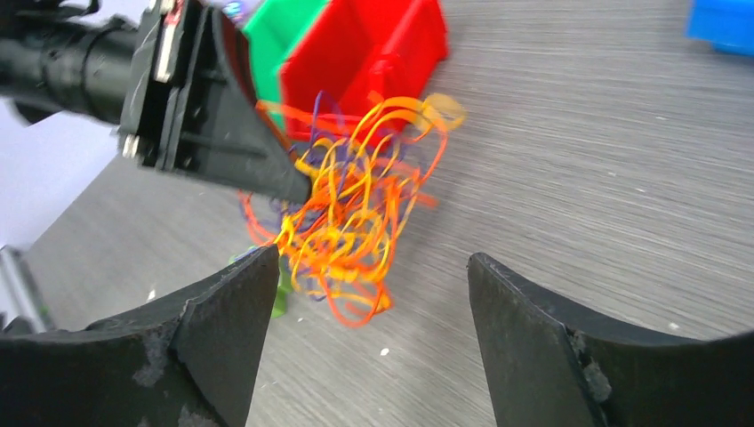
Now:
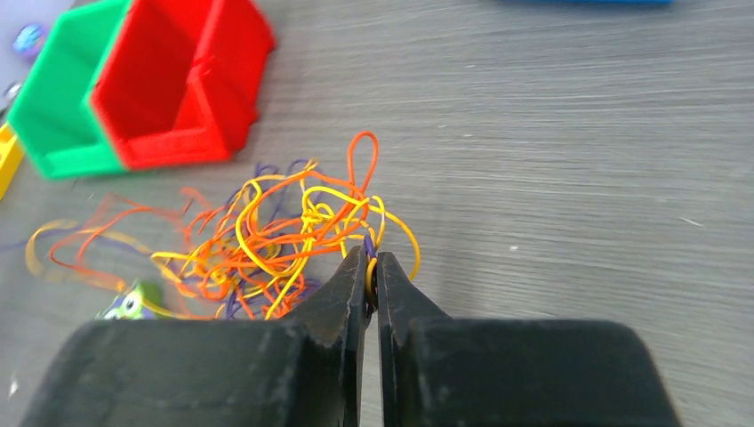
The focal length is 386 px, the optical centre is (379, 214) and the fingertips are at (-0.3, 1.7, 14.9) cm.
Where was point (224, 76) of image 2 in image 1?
[399, 74]
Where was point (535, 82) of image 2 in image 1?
[741, 151]
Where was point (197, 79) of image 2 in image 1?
[380, 72]
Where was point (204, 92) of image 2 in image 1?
[382, 85]
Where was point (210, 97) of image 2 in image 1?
[385, 90]
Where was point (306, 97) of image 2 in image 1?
[467, 111]
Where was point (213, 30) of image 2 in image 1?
[404, 32]
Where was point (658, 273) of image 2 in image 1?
out of view
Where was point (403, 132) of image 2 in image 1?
[564, 169]
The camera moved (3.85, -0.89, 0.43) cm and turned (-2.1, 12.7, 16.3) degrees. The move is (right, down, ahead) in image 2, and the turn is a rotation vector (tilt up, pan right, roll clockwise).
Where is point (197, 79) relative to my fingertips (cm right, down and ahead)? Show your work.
Match in image 1: (380, 72)
Lens distortion: small
Without the rotation = (380, 72) rotated by (2.1, -12.7, -16.3) degrees = (249, 69)
Shift in x = 249 - 197 = 52 px
Pixels from centre = 249 - 379 = -130 px
Depth = (focal length * move right - pixels from centre * move ahead) / shift = (386 * 3.85 - (-130) * 0.43) / 52 = (1486.1 - (-55.9)) / 52 = 1542 / 52 = 29.7 cm
Right of the camera: about -14.2 cm
Down from the camera: about -10.6 cm
Offset = (right, down, depth) - fingertips = (-14.2, -10.6, 29.7) - (-0.3, 1.7, 14.9) = (-13.9, -12.3, 14.8) cm
Between the fingers? no
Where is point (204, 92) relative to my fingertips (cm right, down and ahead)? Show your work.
Match in image 1: (382, 85)
Lens distortion: small
Without the rotation = (382, 85) rotated by (2.1, -12.7, -16.3) degrees = (255, 82)
Shift in x = 255 - 204 = 51 px
Pixels from centre = 255 - 379 = -124 px
Depth = (focal length * move right - pixels from centre * move ahead) / shift = (386 * 3.85 - (-124) * 0.43) / 51 = (1486.1 - (-53.32)) / 51 = 1539.42 / 51 = 30.2 cm
Right of the camera = (x - centre x) * depth / focal length = (204 - 379) * 30.2 / 386 = -13.7 cm
Down from the camera = (y - centre y) * depth / focal length = (92 - 214) * 30.2 / 386 = -9.5 cm
Offset = (right, down, depth) - fingertips = (-13.7, -9.5, 30.2) - (-0.3, 1.7, 14.9) = (-13.4, -11.2, 15.3) cm
Between the fingers? no
